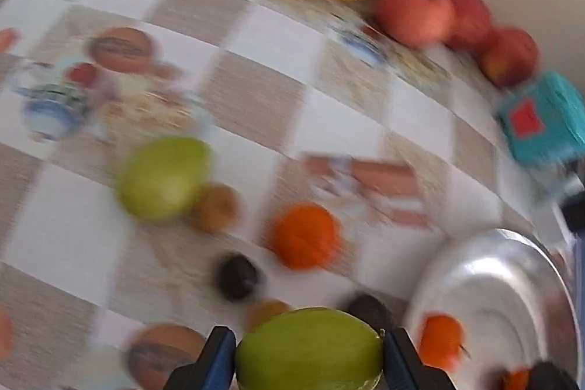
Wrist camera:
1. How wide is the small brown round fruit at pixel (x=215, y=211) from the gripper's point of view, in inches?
roughly 1 inch
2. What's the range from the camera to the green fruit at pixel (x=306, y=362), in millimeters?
roughly 103 millimeters
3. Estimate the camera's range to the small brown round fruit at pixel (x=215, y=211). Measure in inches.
roughly 7 inches
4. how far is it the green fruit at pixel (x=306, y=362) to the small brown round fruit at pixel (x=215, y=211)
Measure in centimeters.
roughly 10 centimeters
